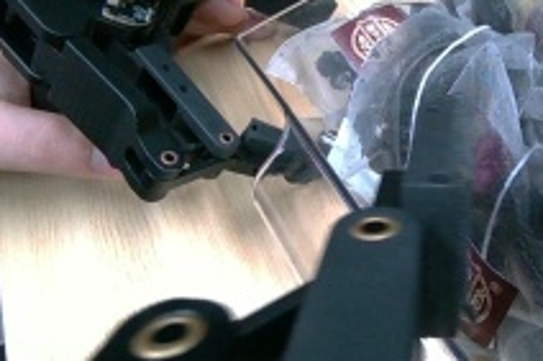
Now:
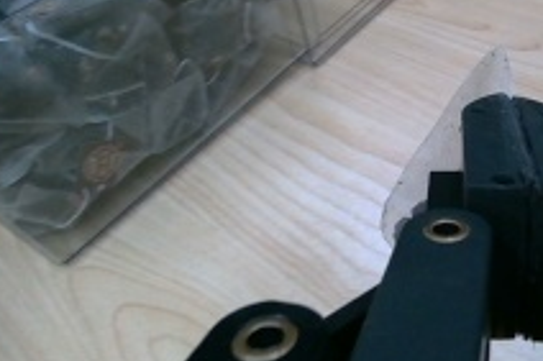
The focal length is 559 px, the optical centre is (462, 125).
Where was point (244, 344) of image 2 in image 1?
on the gripper
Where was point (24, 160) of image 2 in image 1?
out of view
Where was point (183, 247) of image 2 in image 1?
out of view
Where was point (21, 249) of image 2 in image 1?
out of view
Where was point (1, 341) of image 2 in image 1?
out of view
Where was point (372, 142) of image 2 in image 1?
out of view
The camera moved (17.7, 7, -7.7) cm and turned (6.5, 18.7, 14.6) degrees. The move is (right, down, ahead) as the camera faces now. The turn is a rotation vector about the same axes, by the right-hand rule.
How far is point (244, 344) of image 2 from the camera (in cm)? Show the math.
In image 1: it moves with the camera, so can't triangulate
Estimated depth ~ 5.8 cm
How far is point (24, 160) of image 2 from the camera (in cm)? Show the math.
In image 1: out of view, so can't triangulate
Estimated depth ~ 19.4 cm
